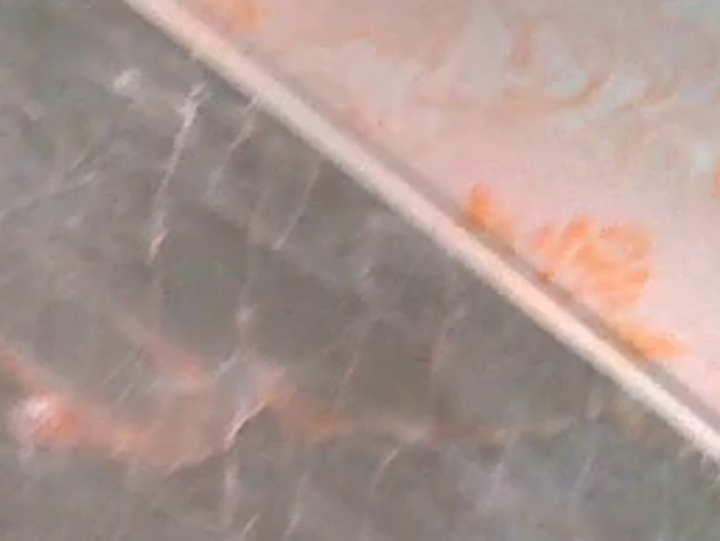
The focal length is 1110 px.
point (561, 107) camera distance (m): 0.157
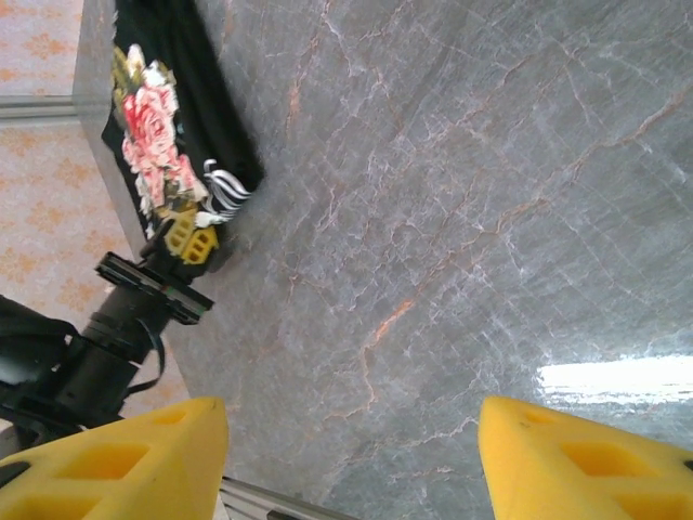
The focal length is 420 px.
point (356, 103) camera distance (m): 0.266
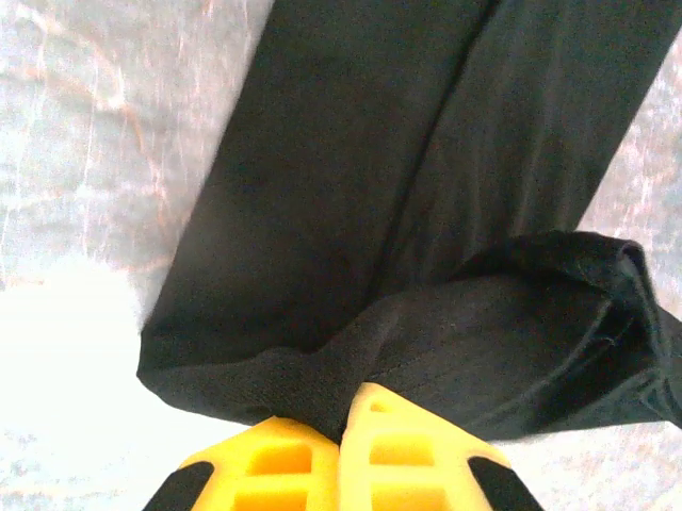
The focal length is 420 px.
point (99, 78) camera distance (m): 0.163
